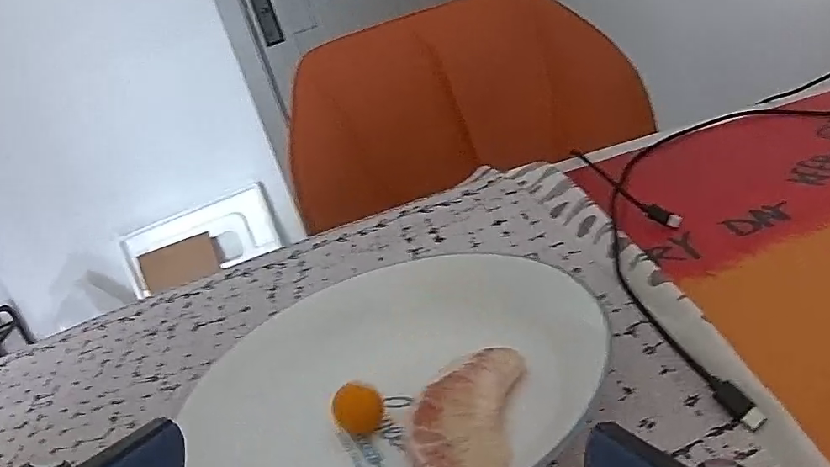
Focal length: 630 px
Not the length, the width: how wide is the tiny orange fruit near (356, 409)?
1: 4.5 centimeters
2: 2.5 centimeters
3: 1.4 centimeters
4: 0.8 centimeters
2
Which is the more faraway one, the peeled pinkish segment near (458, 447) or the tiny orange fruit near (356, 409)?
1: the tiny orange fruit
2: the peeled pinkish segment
1
